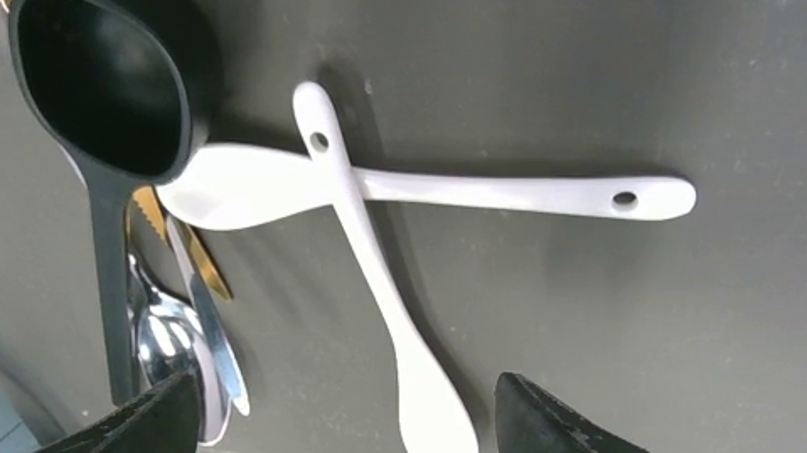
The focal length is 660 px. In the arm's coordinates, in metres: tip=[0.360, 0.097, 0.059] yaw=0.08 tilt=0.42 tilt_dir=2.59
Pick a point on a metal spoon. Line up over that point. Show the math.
Metal spoon: pixel (169, 341)
Where the gripper would land: (394, 296)
Error right in the image ≈ -0.075 m
Error up in the image ≈ -0.036 m
Image right, in the arm's axes = (cos(yaw), sin(yaw)) = (cos(0.08), sin(0.08)) = (0.997, 0.080)
Image up, in the arm's axes = (-sin(yaw), cos(yaw)) = (-0.080, 0.997)
Move = error right * image right + error up * image up = -0.075 * (0.997, 0.080) + (-0.036) * (-0.080, 0.997) = (-0.072, -0.042) m
Target = tip + move = (0.360, 0.097) + (-0.072, -0.042) = (0.288, 0.055) m
Length of the move = sqrt((-0.072)^2 + (-0.042)^2) = 0.083 m
Lined up already (within 0.02 m)? 0.083 >= 0.02, so no
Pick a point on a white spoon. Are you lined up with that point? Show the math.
White spoon: pixel (435, 421)
Where the gripper would land: (394, 296)
Error right in the image ≈ 0.015 m
Error up in the image ≈ -0.043 m
Image right, in the arm's axes = (cos(yaw), sin(yaw)) = (cos(0.08), sin(0.08)) = (0.997, 0.080)
Image up, in the arm's axes = (-sin(yaw), cos(yaw)) = (-0.080, 0.997)
Move = error right * image right + error up * image up = 0.015 * (0.997, 0.080) + (-0.043) * (-0.080, 0.997) = (0.018, -0.042) m
Target = tip + move = (0.360, 0.097) + (0.018, -0.042) = (0.378, 0.055) m
Length of the move = sqrt(0.018^2 + (-0.042)^2) = 0.046 m
Lined up (within 0.02 m)? 0.046 >= 0.02, so no
